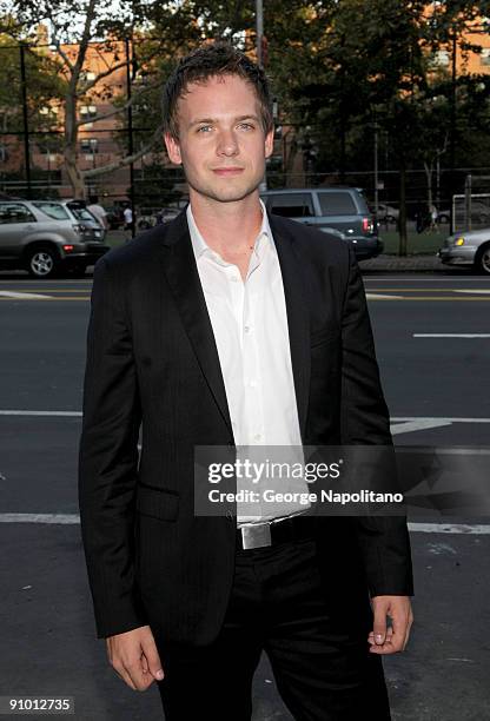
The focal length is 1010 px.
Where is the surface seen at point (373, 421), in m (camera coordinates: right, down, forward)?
(0.29, 0.13, 2.22)

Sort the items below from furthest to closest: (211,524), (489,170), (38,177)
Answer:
(38,177), (489,170), (211,524)

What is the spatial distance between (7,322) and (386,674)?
10480mm

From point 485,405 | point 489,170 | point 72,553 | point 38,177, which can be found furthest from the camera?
point 38,177

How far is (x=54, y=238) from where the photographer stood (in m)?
20.2

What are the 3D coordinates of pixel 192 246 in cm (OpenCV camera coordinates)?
(-12, -25, 221)

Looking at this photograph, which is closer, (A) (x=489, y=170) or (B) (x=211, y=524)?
(B) (x=211, y=524)

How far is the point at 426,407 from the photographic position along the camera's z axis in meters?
8.02

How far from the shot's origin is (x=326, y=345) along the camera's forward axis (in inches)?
85.3

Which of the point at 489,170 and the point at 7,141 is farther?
the point at 7,141

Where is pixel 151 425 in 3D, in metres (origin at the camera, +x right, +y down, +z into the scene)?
(-0.20, 0.14, 2.13)

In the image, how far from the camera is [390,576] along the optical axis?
2166mm

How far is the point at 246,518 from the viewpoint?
6.88 ft

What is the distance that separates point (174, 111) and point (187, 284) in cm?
39

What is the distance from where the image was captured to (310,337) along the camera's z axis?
2.15 metres

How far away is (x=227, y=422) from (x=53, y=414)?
6113 mm

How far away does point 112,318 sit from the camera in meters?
2.11

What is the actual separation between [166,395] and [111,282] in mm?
270

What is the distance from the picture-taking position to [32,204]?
2059 centimetres

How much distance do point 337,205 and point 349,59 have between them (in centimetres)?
383

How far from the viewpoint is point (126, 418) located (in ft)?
6.95

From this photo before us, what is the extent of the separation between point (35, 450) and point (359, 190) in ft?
49.6

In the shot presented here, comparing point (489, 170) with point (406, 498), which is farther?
point (489, 170)
